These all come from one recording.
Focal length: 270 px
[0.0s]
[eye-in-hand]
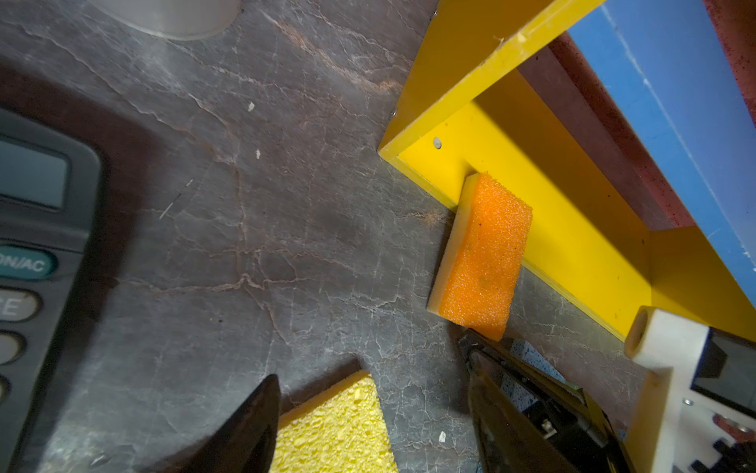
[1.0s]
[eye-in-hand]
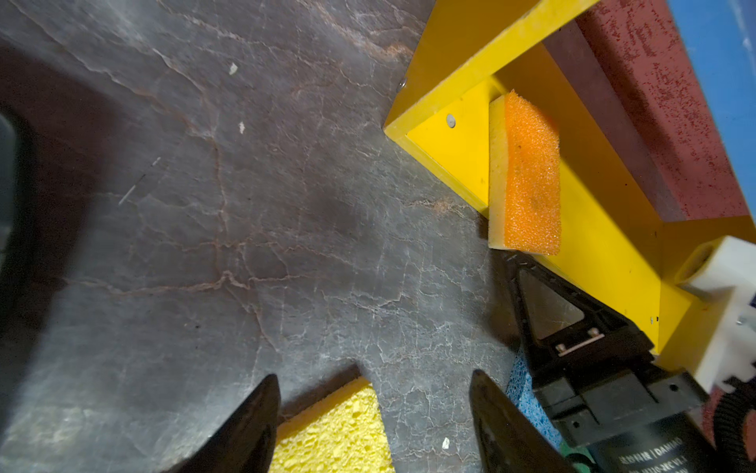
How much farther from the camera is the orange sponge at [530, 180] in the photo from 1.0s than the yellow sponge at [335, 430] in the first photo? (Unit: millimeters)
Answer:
62
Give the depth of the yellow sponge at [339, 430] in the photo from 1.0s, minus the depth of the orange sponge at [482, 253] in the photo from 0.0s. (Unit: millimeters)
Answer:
-79
